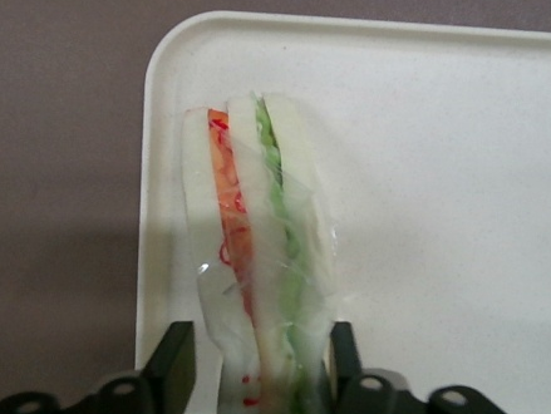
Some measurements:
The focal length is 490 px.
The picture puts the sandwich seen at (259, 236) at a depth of 6 in.
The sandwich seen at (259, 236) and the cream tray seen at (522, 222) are 5 in apart.
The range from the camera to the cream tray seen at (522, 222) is 9 in.
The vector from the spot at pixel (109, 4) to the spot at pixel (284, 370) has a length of 7 in.
